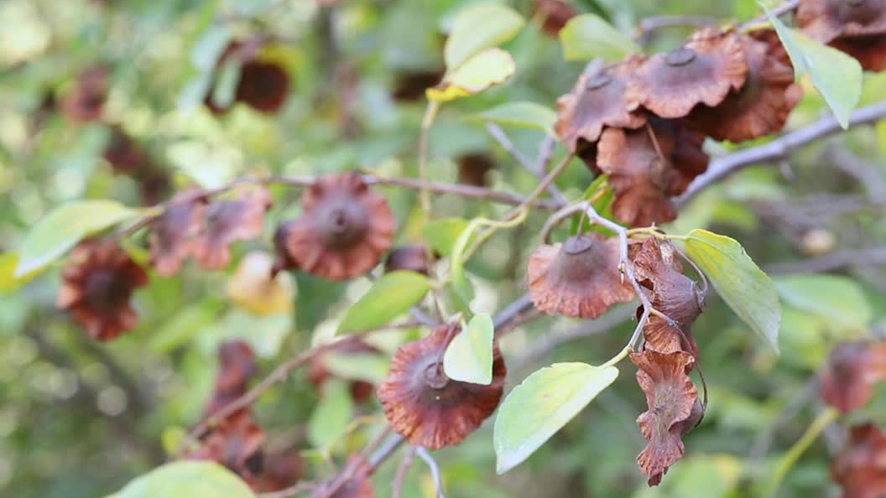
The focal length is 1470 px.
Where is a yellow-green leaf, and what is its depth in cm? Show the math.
Position in the image: (544, 408)
Edges: (495, 449), (613, 366)
Span in the image = sqrt((613 - 495)^2 + (449 - 366)^2) = 144 px
Real span: about 2.6 cm
Depth = focal length * real span / span in the image = 1470 * 2.6 / 144 = 26.5 cm
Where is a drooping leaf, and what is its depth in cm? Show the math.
Position in the image: (68, 230)
Edges: (15, 267), (144, 210)
Span in the image = sqrt((144 - 15)^2 + (267 - 210)^2) = 141 px
Real span: about 3.5 cm
Depth = focal length * real span / span in the image = 1470 * 3.5 / 141 = 36.5 cm
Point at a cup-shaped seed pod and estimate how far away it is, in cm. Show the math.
Position in the image: (436, 393)
Edges: (380, 384), (498, 404)
Span in the image = sqrt((498 - 380)^2 + (404 - 384)^2) = 120 px
Real span: about 2.5 cm
Depth = focal length * real span / span in the image = 1470 * 2.5 / 120 = 30.6 cm
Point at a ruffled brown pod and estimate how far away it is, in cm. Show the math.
Position in the image: (664, 408)
Edges: (659, 484), (668, 354)
Span in the image = sqrt((668 - 659)^2 + (484 - 354)^2) = 130 px
Real span: about 2.3 cm
Depth = focal length * real span / span in the image = 1470 * 2.3 / 130 = 26.0 cm
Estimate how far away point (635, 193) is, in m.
0.30
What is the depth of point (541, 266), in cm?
29.6
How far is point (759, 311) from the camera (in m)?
0.28
